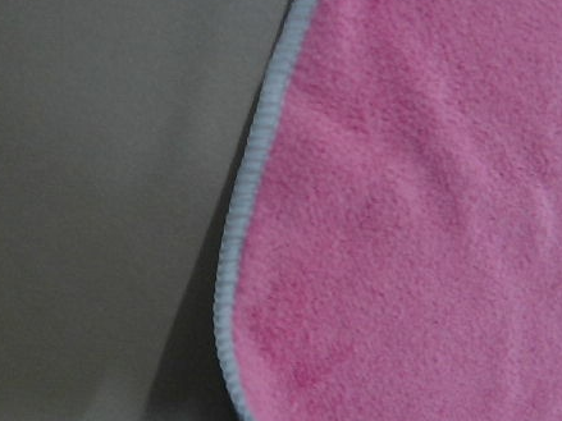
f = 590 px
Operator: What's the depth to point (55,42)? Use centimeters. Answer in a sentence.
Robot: From the lens, point (55,42) is about 13 centimeters away.
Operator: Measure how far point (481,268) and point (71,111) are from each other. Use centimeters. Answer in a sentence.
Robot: Measured point to point, point (481,268) and point (71,111) are 14 centimeters apart.
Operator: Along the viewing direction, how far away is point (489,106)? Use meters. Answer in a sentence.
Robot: The depth of point (489,106) is 0.19 meters.
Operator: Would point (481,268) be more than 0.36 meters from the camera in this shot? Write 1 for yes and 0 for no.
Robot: 0
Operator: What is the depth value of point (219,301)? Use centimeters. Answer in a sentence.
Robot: The estimated depth of point (219,301) from the camera is 16 centimeters.
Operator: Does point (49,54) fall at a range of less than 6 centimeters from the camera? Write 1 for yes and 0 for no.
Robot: 0
